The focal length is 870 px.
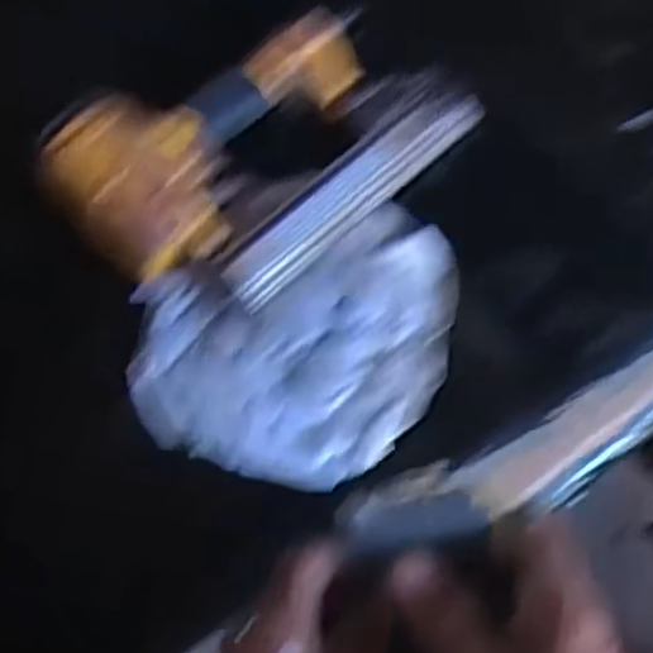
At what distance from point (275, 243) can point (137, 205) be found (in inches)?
3.31

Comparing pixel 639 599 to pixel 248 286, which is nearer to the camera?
pixel 248 286

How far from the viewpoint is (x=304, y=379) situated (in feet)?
1.69

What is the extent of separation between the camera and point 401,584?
0.31m

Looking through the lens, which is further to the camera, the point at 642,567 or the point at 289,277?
the point at 642,567

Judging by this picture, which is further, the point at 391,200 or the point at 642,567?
the point at 642,567

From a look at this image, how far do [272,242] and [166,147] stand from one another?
8.6 cm

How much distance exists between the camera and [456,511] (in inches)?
12.55

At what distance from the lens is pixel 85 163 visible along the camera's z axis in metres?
0.50

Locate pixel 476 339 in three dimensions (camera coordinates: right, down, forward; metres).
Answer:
(0.090, 0.008, 0.522)

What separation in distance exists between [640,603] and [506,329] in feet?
2.78

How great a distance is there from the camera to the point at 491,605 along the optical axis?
30.7 cm

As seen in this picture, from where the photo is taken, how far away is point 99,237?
0.50 meters

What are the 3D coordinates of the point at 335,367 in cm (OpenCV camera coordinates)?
(0.6, 2.5, 51.9)

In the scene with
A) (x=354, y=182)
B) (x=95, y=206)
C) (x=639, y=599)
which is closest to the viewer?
(x=95, y=206)

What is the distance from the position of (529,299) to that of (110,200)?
0.26 meters

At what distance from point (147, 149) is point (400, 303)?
0.18m

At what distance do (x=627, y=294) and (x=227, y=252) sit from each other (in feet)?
0.82

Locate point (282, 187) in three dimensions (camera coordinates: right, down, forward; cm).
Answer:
(-2.8, -8.9, 55.8)

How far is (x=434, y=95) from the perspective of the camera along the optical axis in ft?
1.88

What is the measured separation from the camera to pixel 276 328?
52.2 cm

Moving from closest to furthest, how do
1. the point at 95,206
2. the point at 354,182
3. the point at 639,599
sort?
the point at 95,206 < the point at 354,182 < the point at 639,599

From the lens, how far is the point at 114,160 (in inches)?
19.92
